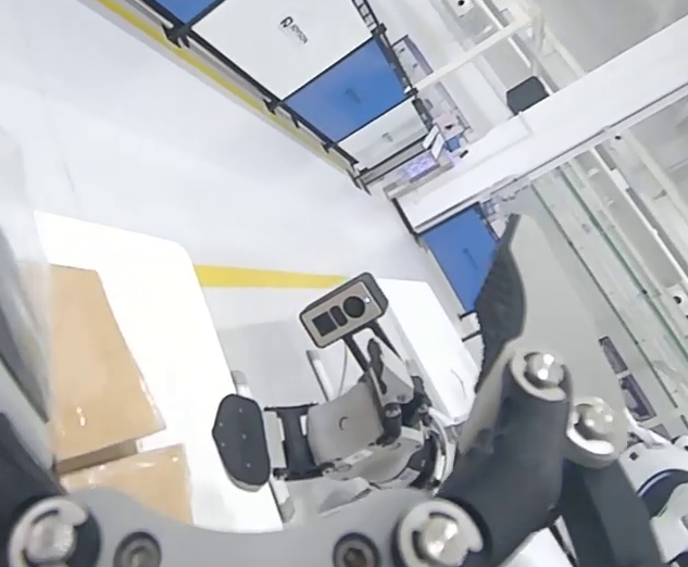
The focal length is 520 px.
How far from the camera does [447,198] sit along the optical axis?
6125mm

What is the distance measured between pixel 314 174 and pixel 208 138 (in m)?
1.632

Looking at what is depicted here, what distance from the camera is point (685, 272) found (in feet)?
21.228

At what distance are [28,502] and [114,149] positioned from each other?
6.573 feet

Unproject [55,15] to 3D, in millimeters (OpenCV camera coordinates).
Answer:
(-1142, -1066, 1773)

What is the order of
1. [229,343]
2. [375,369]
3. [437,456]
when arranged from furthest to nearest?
[229,343]
[437,456]
[375,369]

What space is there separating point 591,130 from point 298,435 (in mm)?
6003

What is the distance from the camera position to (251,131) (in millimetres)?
3292

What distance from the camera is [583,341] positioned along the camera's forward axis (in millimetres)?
98

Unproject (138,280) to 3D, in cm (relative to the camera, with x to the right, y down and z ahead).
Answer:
(-25.8, 0.0, 63.5)

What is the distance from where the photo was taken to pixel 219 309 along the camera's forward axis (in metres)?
2.022

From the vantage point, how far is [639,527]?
8.4cm

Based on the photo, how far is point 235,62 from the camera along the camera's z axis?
3.313 m

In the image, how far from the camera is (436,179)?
616.6cm

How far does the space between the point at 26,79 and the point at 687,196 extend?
6889 millimetres

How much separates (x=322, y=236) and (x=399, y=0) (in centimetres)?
353.5

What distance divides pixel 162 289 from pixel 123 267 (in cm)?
7.3

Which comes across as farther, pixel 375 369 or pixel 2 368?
pixel 375 369

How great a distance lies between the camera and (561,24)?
5.862m

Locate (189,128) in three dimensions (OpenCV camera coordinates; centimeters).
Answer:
(-76.8, -77.8, 248.0)

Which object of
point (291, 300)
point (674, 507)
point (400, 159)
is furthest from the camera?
point (400, 159)

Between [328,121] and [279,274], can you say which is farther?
[328,121]

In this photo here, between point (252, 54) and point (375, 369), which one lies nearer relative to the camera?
point (375, 369)
